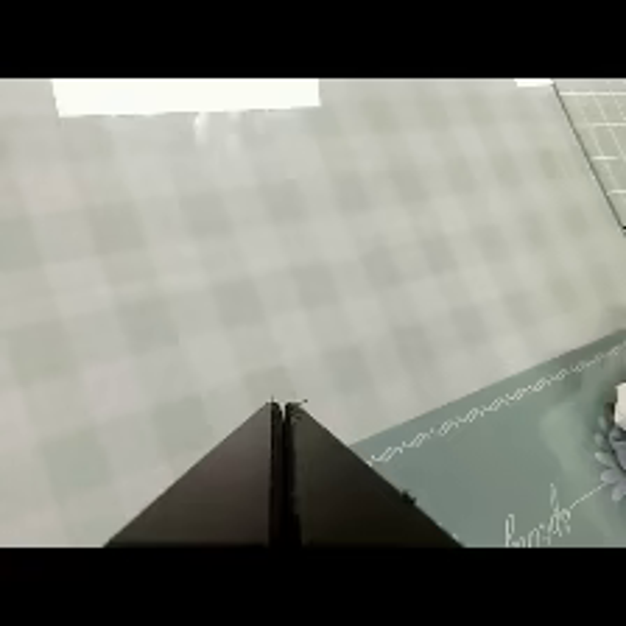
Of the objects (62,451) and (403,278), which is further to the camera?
(403,278)

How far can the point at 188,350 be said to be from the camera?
19.30 inches

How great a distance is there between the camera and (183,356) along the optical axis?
1.596 ft

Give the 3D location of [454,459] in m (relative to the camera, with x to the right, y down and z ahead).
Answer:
(0.139, 0.116, 0.573)

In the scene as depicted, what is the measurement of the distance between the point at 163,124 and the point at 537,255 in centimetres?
41.4

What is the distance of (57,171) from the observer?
48.6 cm

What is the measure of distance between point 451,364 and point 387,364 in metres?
0.072

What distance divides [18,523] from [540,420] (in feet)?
1.527

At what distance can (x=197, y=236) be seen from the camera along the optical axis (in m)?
0.525

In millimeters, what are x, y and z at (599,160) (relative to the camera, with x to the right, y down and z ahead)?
(379, -201, 826)

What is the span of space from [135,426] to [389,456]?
0.687 feet

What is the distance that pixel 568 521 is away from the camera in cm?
61.0

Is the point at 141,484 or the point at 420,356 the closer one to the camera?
the point at 141,484

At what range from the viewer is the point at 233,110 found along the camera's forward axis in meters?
0.583

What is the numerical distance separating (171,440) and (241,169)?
0.239 meters

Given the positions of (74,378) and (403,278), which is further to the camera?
(403,278)

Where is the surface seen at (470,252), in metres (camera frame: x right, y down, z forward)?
(0.178, -0.071, 0.667)

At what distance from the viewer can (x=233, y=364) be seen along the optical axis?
50.3 cm

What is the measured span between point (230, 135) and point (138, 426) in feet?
0.866

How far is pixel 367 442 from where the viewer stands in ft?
1.765

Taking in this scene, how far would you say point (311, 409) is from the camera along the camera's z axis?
0.523m
